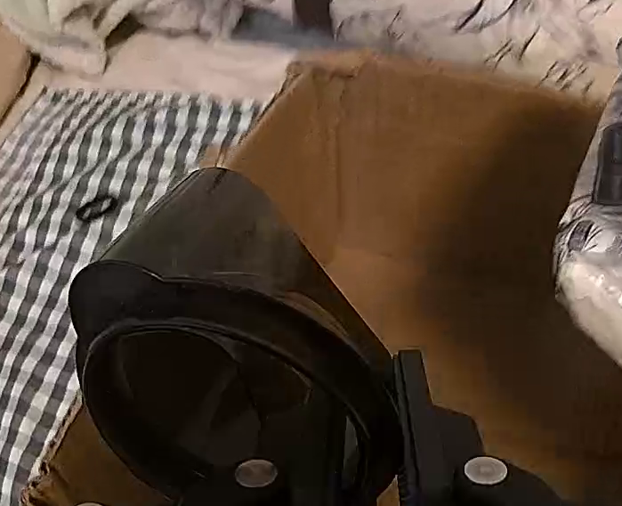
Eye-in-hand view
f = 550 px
### what depth is the surface at <587, 216> at
126 mm, roughly.

### please estimate depth for the surface at <214, 67>
That's 550 mm.

### What's the z-distance of the surface at <402, 295> from the camera?
About 342 mm.

### The surface at <582, 40> — depth?
I'd estimate 409 mm.

### Can you tell how far the surface at <344, 55> is from the camera?
263 mm or so.

### quick q: the surface at <534, 430> farther from cam than the surface at <251, 143>? True or false?
True

